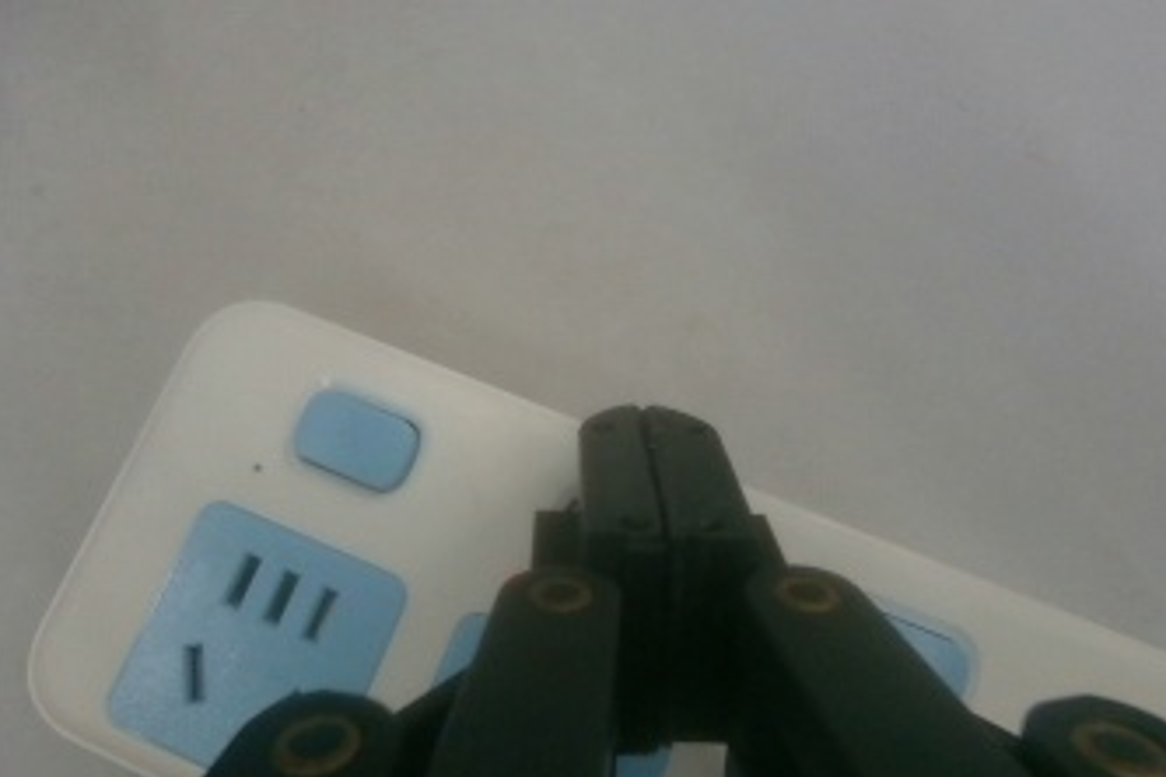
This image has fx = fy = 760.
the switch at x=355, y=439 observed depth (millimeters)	114
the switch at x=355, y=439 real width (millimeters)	12
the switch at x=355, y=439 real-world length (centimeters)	1.9
